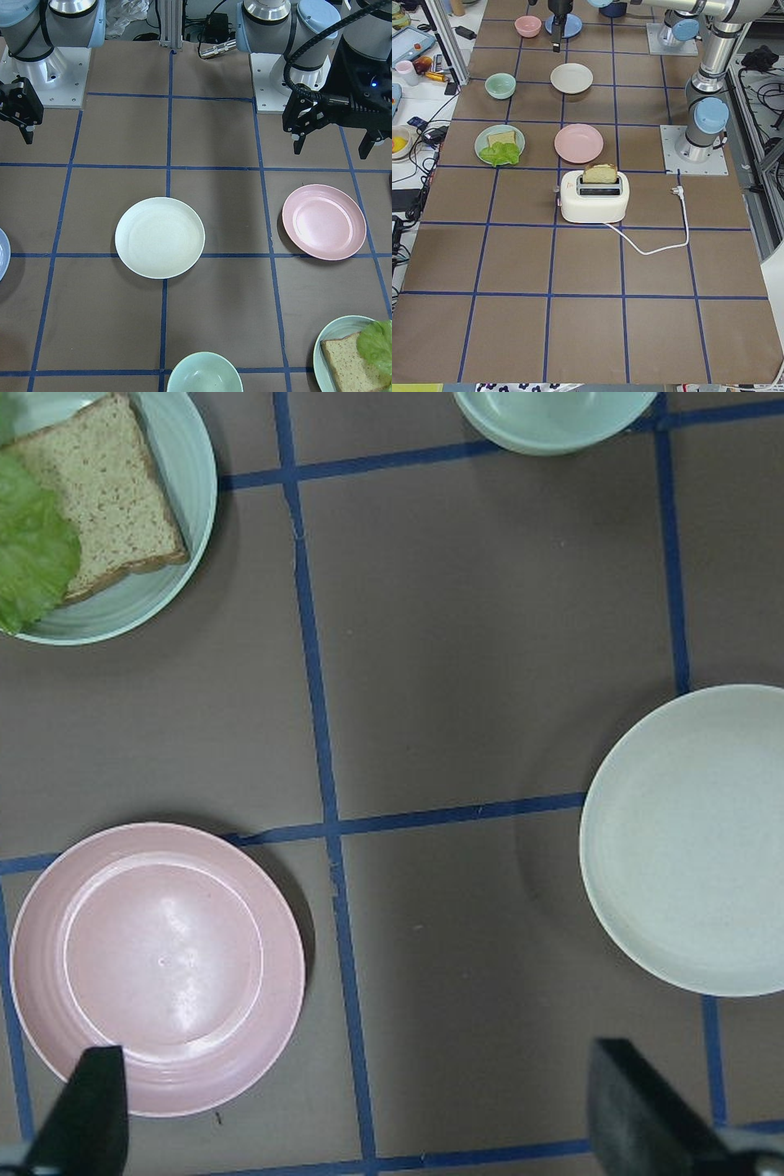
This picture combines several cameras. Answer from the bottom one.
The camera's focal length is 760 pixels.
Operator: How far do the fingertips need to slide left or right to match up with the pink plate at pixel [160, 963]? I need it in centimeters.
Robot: 10.8 centimeters to the left
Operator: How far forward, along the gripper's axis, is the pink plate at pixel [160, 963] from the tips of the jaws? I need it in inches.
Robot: approx. 14.2 inches
